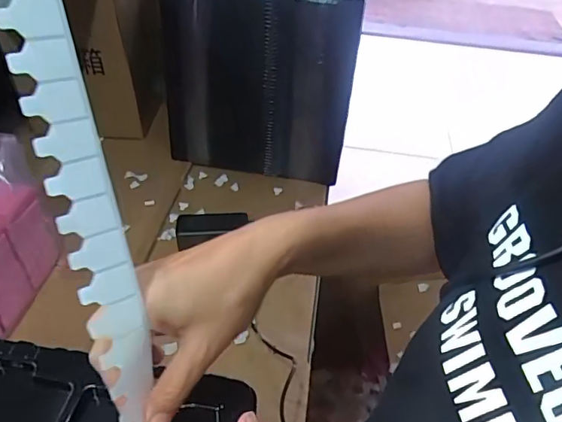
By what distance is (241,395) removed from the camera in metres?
0.357

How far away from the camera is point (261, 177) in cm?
102.8

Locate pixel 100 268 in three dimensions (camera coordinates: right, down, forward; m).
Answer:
(-0.097, 0.030, 0.266)

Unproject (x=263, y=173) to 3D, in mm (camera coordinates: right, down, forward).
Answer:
(-37, -81, 1042)

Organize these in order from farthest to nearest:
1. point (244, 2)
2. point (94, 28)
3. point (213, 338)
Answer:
1. point (94, 28)
2. point (244, 2)
3. point (213, 338)

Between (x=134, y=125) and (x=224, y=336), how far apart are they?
0.882 m

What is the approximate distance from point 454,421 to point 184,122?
2.875 feet

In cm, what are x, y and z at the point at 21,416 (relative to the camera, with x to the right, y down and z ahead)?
(-22.5, 17.8, 43.8)

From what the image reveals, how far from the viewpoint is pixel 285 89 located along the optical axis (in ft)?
3.060

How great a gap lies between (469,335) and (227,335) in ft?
0.455

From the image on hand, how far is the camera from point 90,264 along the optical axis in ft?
0.863

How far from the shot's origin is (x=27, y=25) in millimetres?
232

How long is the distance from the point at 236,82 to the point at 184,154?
0.684 ft

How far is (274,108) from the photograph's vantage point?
0.964m

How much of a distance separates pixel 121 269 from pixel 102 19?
80.7 cm

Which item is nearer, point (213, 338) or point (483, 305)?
point (483, 305)

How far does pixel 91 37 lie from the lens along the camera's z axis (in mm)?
949

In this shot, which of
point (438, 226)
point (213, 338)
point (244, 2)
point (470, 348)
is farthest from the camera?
point (244, 2)

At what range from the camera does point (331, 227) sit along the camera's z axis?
0.343 m

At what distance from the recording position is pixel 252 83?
3.088 feet

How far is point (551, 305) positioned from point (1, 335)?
0.733m

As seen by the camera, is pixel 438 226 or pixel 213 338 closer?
pixel 213 338

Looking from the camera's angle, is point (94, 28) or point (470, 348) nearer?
point (470, 348)
